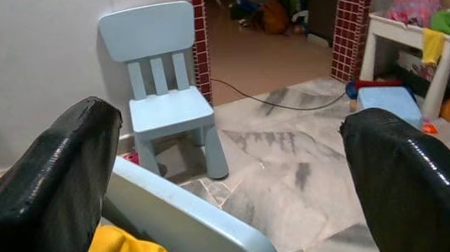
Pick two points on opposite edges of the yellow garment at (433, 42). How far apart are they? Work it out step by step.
Actual size ≈ 13.0 cm
Endpoints: (433, 63), (434, 30)
Size in pixels = √((434 − 433)² + (63 − 30)²) = 33 px
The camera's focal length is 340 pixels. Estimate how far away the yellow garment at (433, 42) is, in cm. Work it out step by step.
Depth = focal length × actual size / size in pixels = 340 × 13.0 / 33 = 133.9 cm
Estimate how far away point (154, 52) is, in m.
1.22
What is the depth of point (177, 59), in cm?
125.9
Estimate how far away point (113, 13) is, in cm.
114.9
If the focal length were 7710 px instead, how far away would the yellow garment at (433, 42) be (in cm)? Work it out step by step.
Depth = focal length × actual size / size in pixels = 7710 × 13.0 / 33 = 3037.3 cm
